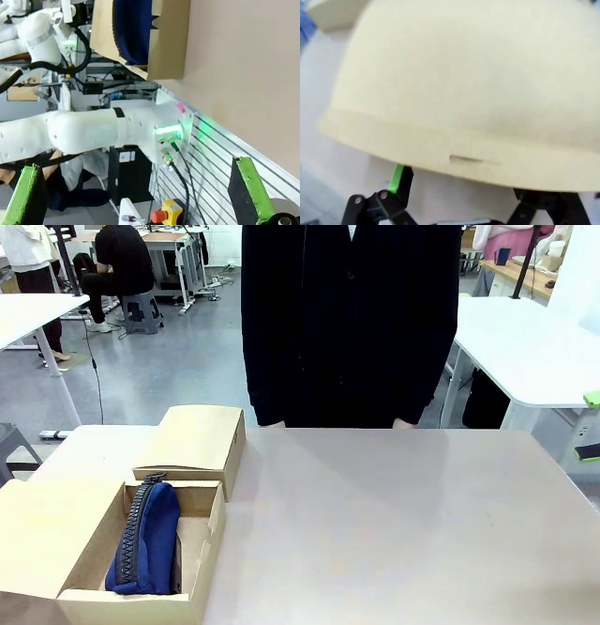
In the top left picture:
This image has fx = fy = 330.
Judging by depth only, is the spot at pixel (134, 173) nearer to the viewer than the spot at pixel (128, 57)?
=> Nope.
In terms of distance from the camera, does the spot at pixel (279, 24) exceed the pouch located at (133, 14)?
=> Nope.
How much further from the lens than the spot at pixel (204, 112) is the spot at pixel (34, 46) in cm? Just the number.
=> 36.8
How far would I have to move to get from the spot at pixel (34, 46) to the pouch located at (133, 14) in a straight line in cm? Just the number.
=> 46.0
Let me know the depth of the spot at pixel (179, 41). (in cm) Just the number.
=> 67.5
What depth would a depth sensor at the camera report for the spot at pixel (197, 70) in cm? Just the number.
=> 65.8
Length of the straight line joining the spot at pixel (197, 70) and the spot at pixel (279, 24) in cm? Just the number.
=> 23.5
